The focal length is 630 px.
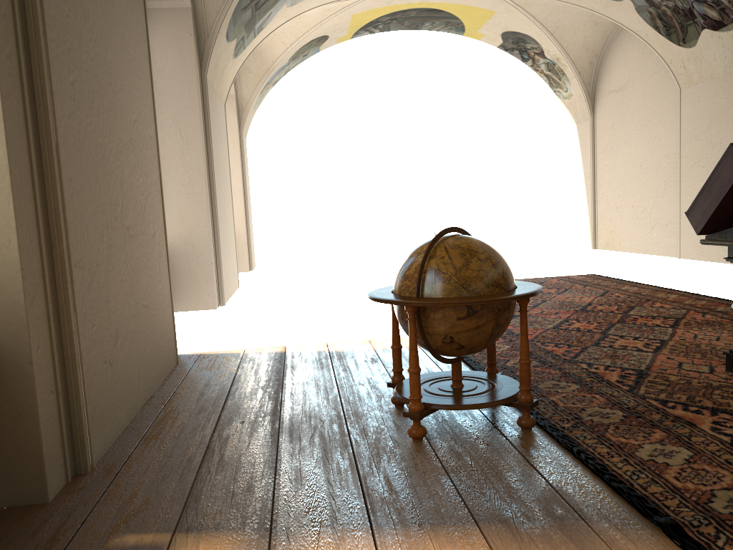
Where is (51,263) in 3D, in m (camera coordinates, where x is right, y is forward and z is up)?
(-1.97, 3.96, 0.15)

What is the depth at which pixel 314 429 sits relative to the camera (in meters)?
4.73

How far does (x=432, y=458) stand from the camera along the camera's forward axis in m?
4.05

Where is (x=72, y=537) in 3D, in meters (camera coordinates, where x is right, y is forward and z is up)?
(-1.52, 3.29, -1.29)

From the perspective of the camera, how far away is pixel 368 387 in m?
5.82

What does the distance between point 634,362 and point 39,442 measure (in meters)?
5.03

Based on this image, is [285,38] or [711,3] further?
[285,38]

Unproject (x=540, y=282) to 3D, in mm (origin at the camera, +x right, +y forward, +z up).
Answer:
(3444, 12592, 103)

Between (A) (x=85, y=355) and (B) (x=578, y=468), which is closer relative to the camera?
(B) (x=578, y=468)

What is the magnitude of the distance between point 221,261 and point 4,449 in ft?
27.5

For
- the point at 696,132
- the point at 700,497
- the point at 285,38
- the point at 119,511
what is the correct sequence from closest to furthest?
the point at 700,497 < the point at 119,511 < the point at 696,132 < the point at 285,38

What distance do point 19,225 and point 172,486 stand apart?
1753 millimetres

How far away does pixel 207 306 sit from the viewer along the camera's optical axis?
37.6 ft

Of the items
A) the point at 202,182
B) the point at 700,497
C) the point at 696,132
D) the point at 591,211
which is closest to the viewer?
the point at 700,497

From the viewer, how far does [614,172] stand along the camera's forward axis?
63.3 feet

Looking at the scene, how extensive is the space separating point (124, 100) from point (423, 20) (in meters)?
16.3

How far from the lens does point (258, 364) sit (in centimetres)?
696

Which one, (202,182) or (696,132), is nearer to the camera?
(202,182)

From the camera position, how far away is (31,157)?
12.3ft

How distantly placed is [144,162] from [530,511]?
16.1 feet

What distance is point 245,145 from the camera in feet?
65.9

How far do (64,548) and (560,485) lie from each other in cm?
263

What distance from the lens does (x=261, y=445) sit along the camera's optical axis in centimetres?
446
